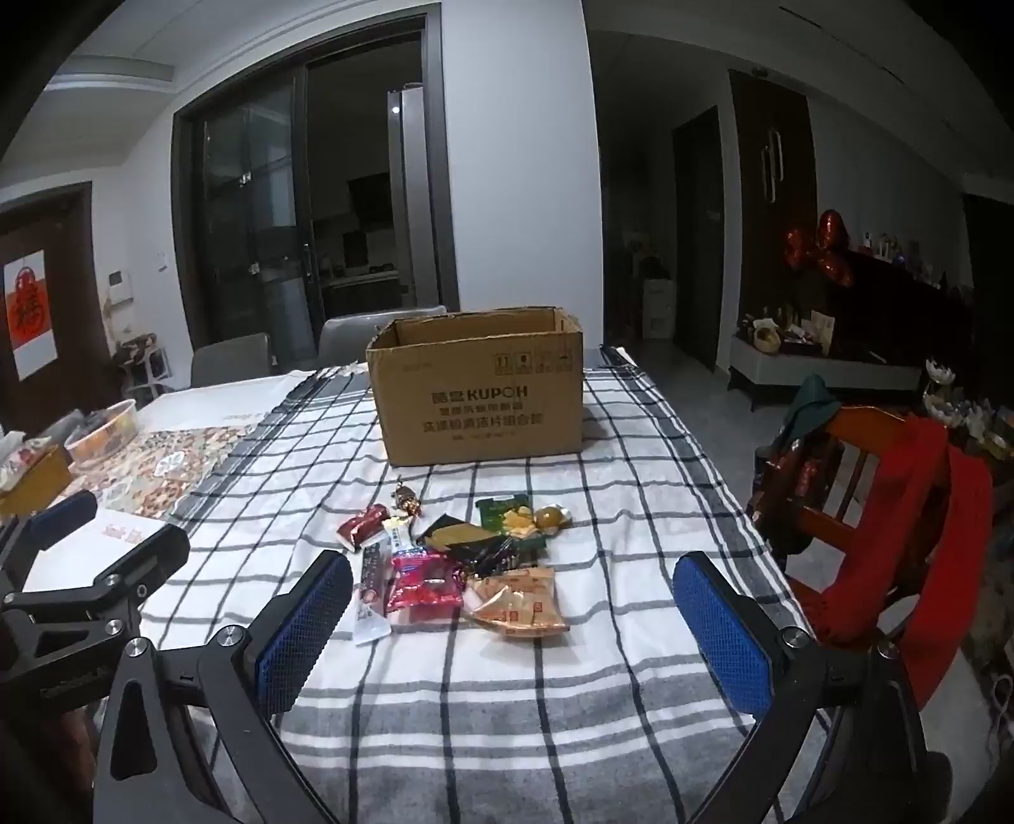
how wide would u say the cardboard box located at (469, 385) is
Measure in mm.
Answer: Around 231 millimetres.
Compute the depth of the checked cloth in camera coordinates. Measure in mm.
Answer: Around 198 millimetres.
